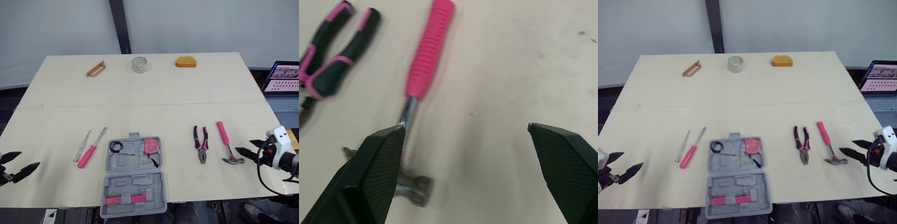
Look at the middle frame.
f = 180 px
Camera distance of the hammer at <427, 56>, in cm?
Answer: Approx. 15.3 cm
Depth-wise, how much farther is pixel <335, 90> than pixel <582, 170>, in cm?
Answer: Approx. 10.7 cm
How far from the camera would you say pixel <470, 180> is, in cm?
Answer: Approx. 12.8 cm
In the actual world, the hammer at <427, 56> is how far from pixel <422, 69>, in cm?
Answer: Approx. 1.3 cm
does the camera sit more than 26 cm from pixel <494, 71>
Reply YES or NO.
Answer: NO
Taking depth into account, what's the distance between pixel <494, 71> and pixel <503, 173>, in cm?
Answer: Approx. 8.1 cm
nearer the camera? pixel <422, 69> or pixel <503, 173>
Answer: Pixel <503, 173>
